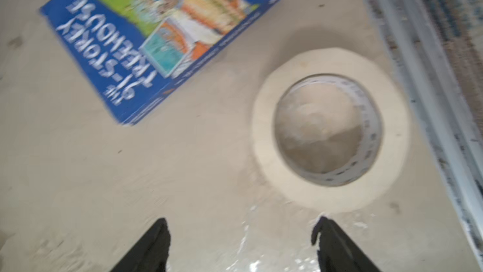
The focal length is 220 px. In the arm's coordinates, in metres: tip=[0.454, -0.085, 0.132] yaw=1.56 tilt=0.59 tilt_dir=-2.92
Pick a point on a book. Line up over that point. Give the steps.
Book: at (165, 13)
Spot straight below the gripper: (264, 179)
Offset right in the picture ≈ -0.089 m
Offset up in the picture ≈ 0.143 m
Picture right, in the arm's axes = (cos(yaw), sin(yaw)) = (cos(1.56), sin(1.56)) = (0.011, 1.000)
Picture up, in the arm's axes = (-sin(yaw), cos(yaw)) = (-1.000, 0.011)
Move = offset right · picture right + offset up · picture up = -0.089 · (0.011, 1.000) + 0.143 · (-1.000, 0.011) = (-0.144, -0.087) m
Goal = tip + move = (0.454, -0.085) + (-0.144, -0.087) = (0.310, -0.172) m
Length of the move = √((-0.144)² + (-0.087)²) = 0.168 m
Lined up to begin with (within 0.02 m)? 0.168 ≥ 0.02, so no
